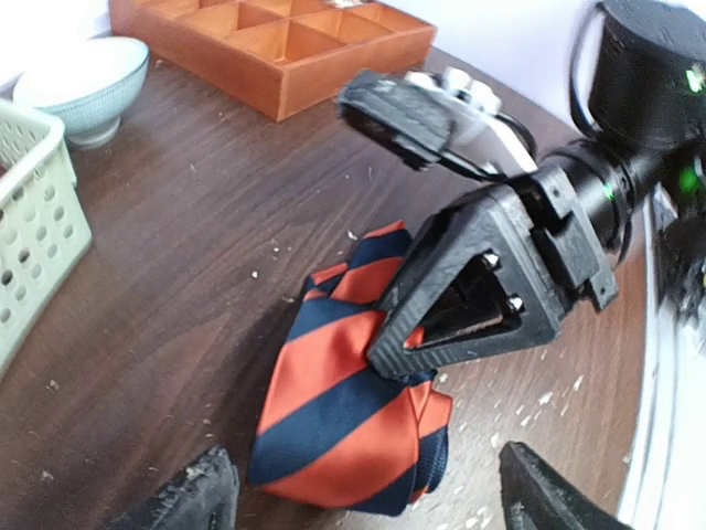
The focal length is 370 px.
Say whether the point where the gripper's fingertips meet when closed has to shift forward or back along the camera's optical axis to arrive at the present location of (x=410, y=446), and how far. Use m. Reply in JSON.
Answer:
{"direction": "forward", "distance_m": 0.032}

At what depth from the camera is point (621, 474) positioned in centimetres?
18.1

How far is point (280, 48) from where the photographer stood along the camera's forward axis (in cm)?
32.7

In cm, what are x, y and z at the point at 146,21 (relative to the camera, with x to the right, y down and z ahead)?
(-23.8, -27.8, 29.2)

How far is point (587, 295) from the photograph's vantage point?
134 millimetres

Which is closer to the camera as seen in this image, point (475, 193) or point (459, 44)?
point (475, 193)

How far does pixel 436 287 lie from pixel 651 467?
0.23 metres

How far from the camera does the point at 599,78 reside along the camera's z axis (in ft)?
0.43

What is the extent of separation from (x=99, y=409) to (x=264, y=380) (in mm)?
87

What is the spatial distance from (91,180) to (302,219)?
0.16 meters

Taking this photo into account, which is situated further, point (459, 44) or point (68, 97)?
point (459, 44)

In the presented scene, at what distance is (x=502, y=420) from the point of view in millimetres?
188

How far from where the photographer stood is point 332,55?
274 mm

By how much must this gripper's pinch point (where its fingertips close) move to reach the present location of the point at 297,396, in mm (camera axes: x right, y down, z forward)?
(-25, -9, 34)

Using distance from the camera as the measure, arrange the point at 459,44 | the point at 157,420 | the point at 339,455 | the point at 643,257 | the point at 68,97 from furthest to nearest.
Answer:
the point at 459,44 > the point at 643,257 > the point at 68,97 > the point at 157,420 > the point at 339,455

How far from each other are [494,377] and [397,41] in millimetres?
338

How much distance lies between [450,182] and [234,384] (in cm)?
22.1

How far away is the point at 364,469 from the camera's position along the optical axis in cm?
12.0

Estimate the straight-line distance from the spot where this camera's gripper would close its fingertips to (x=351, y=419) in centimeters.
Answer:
3.5

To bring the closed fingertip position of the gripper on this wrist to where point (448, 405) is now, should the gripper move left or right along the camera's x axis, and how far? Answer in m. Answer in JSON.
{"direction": "right", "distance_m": 0.034}

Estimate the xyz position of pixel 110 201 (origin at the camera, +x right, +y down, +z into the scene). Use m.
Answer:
(-0.169, -0.050, 0.205)

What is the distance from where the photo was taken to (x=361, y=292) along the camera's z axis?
0.655 feet

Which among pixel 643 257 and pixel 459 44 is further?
pixel 459 44

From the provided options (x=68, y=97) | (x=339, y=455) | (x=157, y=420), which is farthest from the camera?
(x=68, y=97)

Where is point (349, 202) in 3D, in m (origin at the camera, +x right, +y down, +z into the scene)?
(-0.010, -0.050, 0.249)

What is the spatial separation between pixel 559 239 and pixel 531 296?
2.5 centimetres

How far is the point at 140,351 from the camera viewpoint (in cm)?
16.3
